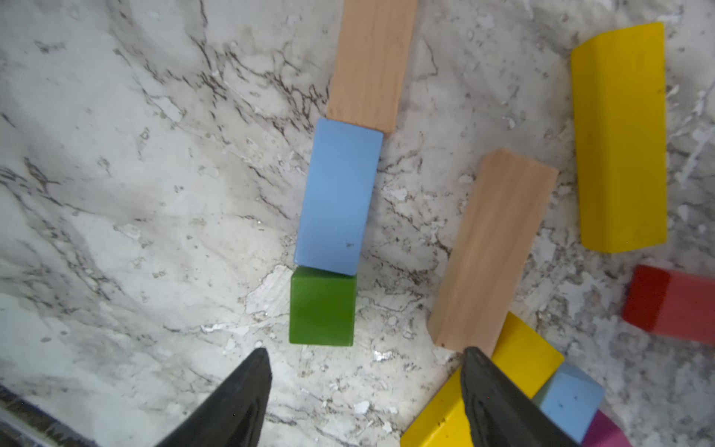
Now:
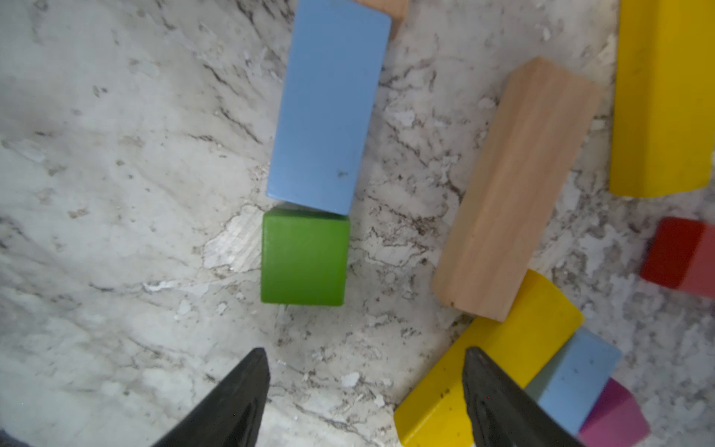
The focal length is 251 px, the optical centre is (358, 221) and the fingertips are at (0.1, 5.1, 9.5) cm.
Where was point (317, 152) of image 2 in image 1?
[330, 229]
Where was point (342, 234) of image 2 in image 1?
[350, 289]
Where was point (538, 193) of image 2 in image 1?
[510, 253]
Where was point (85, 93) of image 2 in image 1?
[168, 190]
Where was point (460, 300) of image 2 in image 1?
[450, 342]
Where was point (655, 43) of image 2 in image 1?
[599, 131]
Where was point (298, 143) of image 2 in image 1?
[316, 224]
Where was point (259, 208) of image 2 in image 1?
[287, 266]
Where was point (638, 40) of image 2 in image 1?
[589, 126]
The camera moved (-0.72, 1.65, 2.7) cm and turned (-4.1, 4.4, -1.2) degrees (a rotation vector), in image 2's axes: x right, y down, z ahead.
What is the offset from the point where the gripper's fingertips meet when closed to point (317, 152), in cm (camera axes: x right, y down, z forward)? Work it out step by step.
Match in image 1: (330, 229)
Lens distortion: small, but non-square pixels can throw off triangulation
Estimated depth ≈ 8.2 cm
Right of the camera ≈ -1.4 cm
Down from the camera ≈ -2.1 cm
From the fingertips = (right, down, depth) - fingertips = (-1.4, -2.1, 8.2) - (0.1, 5.1, 9.5) = (-1.5, -7.2, -1.3) cm
Between the fingers? no
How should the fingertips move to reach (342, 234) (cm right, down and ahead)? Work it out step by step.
Match in image 1: (350, 289)
Lens distortion: small, but non-square pixels can throw off triangulation
Estimated depth ≈ 8.7 cm
Right of the camera = (x - centre x) * depth / focal length = (342 - 358) * 8.7 / 251 = -0.6 cm
Down from the camera = (y - centre y) * depth / focal length = (234 - 221) * 8.7 / 251 = 0.5 cm
From the fingertips = (right, down, depth) - fingertips = (-0.6, 0.5, 8.7) - (0.1, 5.1, 9.5) = (-0.7, -4.6, -0.8) cm
Between the fingers? no
